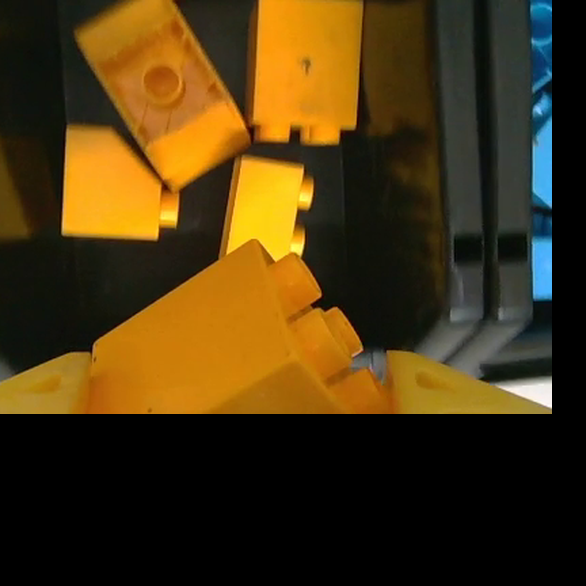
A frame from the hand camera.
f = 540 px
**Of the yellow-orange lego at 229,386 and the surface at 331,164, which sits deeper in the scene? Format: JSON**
{"estimate": "surface at 331,164"}

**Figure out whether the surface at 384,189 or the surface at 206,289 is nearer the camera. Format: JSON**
{"estimate": "surface at 206,289"}

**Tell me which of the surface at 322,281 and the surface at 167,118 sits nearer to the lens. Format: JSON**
{"estimate": "surface at 167,118"}

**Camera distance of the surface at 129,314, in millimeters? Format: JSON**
{"estimate_mm": 191}

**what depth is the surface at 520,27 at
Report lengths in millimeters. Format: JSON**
{"estimate_mm": 120}

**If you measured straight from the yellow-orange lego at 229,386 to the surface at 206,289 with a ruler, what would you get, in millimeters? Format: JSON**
{"estimate_mm": 23}

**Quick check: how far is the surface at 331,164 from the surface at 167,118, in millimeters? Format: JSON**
{"estimate_mm": 63}

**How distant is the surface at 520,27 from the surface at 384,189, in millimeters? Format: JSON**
{"estimate_mm": 56}

